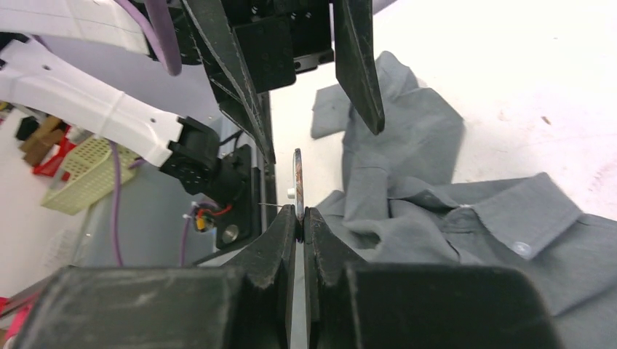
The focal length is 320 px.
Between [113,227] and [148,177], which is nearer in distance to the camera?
[113,227]

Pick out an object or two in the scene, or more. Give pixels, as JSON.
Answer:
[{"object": "brooch", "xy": [297, 182]}]

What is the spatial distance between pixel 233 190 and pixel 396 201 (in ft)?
0.984

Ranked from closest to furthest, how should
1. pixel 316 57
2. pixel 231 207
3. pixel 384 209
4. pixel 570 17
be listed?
pixel 316 57, pixel 384 209, pixel 570 17, pixel 231 207

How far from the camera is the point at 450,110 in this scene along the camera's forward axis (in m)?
0.398

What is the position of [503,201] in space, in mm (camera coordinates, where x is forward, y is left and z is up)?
(253, -160, -22)

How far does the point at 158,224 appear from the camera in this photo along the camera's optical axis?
638 mm

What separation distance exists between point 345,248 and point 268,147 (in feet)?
0.305

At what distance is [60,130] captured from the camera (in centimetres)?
222.9

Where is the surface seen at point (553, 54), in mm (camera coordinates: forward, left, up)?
(365, -289, 140)

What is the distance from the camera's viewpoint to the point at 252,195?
51.4 centimetres

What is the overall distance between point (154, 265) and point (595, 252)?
0.604 m

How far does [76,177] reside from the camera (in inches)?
36.82

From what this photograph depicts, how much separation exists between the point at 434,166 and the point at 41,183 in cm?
278.6

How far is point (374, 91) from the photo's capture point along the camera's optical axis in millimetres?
178

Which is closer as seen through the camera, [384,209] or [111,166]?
[384,209]

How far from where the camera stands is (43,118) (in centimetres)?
232.0

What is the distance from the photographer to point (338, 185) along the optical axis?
437 mm
